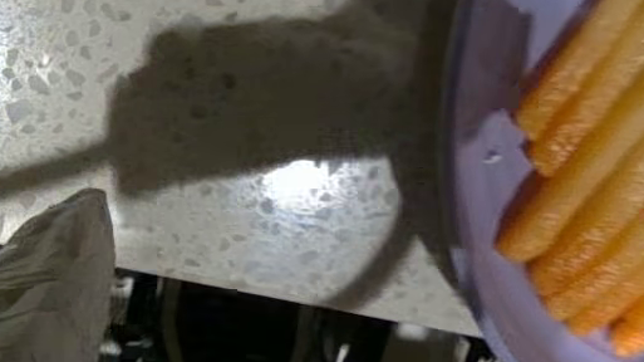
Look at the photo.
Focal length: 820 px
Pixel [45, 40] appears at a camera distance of 17cm.
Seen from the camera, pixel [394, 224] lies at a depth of 20cm.
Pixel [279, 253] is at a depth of 19cm.
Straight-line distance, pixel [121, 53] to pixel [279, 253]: 6cm.
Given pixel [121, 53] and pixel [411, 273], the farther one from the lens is pixel [411, 273].
